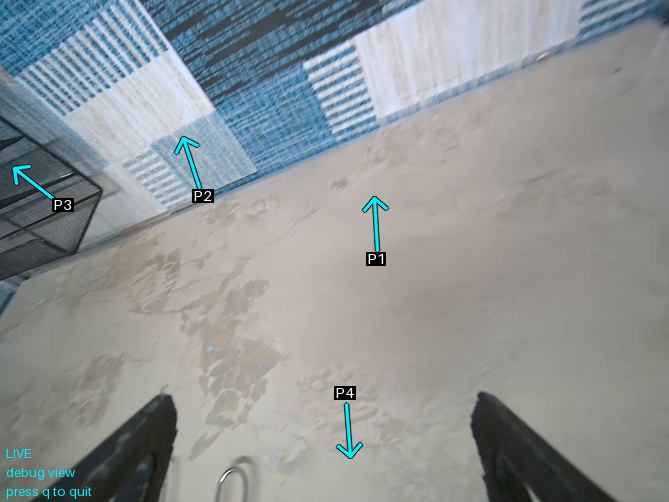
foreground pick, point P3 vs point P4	point P4
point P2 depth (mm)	462
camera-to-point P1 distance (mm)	361
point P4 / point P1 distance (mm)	240
